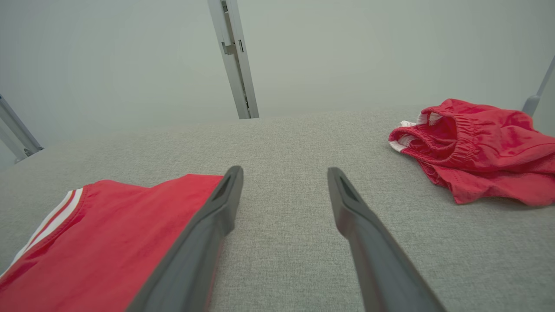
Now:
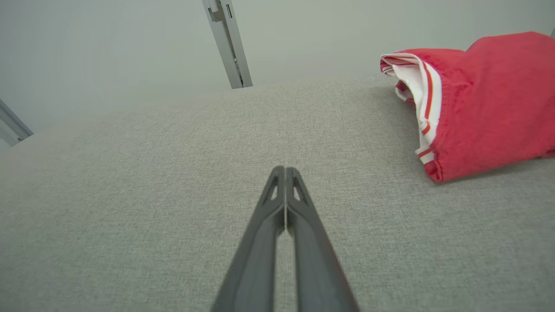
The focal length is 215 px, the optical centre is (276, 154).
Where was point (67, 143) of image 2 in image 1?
[77, 164]
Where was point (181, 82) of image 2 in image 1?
[190, 106]
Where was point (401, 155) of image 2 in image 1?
[399, 202]
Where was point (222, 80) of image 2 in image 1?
[229, 107]
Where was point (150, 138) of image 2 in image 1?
[160, 166]
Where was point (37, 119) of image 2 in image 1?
[46, 132]
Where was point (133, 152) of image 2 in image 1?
[143, 180]
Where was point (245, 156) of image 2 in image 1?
[251, 192]
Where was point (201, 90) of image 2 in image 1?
[209, 116]
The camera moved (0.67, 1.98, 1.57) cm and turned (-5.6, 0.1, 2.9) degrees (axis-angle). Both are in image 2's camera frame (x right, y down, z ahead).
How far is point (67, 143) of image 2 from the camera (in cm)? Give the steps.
Same point in image 1: (77, 164)
Lens distortion: too large to triangulate
Depth ≈ 37.9 cm
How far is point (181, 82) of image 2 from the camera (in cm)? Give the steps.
Same point in image 1: (190, 106)
Lens distortion: small
Corrected for the turn = (190, 106) rotated by (5.6, -0.1, -2.9) degrees = (184, 88)
Disparity in y = 88 - 82 = 6 px, too small to triangulate
Depth ≈ 74.6 cm
